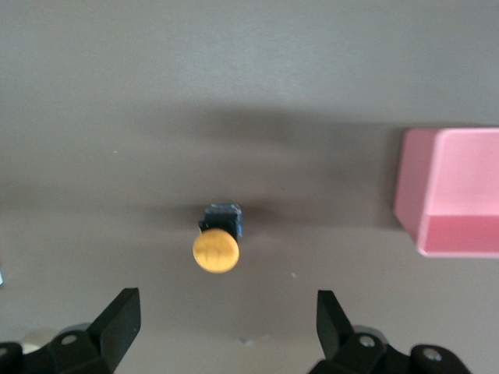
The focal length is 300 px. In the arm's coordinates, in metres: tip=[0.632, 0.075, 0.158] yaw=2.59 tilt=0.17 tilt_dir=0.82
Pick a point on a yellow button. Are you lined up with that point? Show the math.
Yellow button: pixel (215, 248)
Going straight down, the gripper lands at: (244, 201)
Offset right in the image ~ -0.022 m
Offset up in the image ~ -0.016 m
Image right, in the arm's axes = (cos(yaw), sin(yaw)) = (cos(2.59), sin(2.59)) = (-0.852, 0.524)
Image up, in the arm's axes = (-sin(yaw), cos(yaw)) = (-0.524, -0.852)
Move = offset right * image right + offset up * image up = -0.022 * (-0.852, 0.524) + (-0.016) * (-0.524, -0.852) = (0.027, 0.002) m
New position = tip + move = (0.632, 0.075) + (0.027, 0.002) = (0.659, 0.077) m
Length of the move = sqrt(0.027**2 + 0.002**2) = 0.027 m
Lined up (within 0.02 m)? 0.027 >= 0.02, so no
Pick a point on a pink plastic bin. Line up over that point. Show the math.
Pink plastic bin: pixel (447, 186)
Going straight down, the gripper lands at: (244, 201)
Offset right in the image ~ 0.211 m
Offset up in the image ~ 0.016 m
Image right, in the arm's axes = (cos(yaw), sin(yaw)) = (cos(2.59), sin(2.59)) = (-0.852, 0.524)
Image up, in the arm's axes = (-sin(yaw), cos(yaw)) = (-0.524, -0.852)
Move = offset right * image right + offset up * image up = 0.211 * (-0.852, 0.524) + 0.016 * (-0.524, -0.852) = (-0.188, 0.097) m
New position = tip + move = (0.632, 0.075) + (-0.188, 0.097) = (0.444, 0.172) m
Length of the move = sqrt((-0.188)**2 + 0.097**2) = 0.212 m
Lined up to begin with (within 0.02 m)? 0.212 >= 0.02, so no
